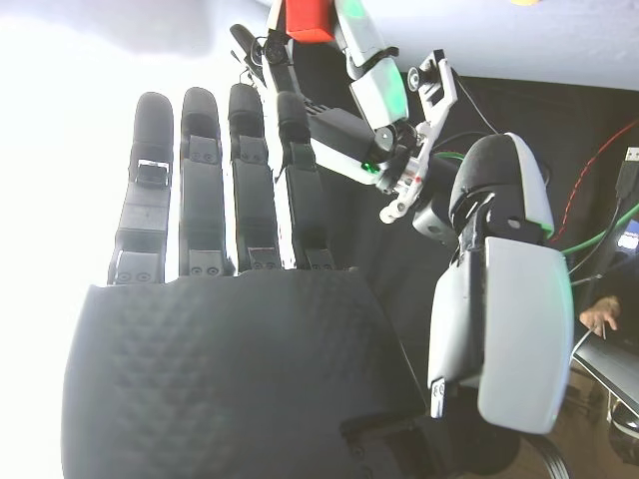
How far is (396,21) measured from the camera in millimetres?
445

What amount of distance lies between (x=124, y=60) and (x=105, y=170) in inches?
5.62

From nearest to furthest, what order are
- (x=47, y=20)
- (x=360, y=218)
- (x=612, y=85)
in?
(x=47, y=20) < (x=612, y=85) < (x=360, y=218)

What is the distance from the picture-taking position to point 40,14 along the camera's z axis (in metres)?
0.313

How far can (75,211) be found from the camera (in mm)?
406

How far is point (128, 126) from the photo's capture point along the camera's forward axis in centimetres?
42.1

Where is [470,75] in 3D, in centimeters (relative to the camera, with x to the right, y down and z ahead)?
(30.2, -36.8, 62.6)

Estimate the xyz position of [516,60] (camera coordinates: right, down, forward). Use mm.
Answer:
(318, -320, 495)

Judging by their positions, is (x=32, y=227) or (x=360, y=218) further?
(x=360, y=218)

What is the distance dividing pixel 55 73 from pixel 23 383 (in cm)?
41.0

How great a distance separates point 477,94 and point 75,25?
698 millimetres

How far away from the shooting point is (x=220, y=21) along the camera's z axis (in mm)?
458

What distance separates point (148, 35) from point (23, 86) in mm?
161

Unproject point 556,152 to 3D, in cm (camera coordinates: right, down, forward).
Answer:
(48.9, -21.8, 63.8)

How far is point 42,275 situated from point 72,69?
0.260 metres

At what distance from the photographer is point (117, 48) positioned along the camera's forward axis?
0.379 m

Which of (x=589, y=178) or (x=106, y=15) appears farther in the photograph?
(x=589, y=178)

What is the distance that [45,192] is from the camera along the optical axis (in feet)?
1.227

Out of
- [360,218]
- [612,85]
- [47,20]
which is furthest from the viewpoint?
[360,218]

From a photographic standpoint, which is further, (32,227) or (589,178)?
(589,178)

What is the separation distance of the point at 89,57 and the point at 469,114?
2.270 ft

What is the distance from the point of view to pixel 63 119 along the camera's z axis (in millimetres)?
364

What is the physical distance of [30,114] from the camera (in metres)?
0.339
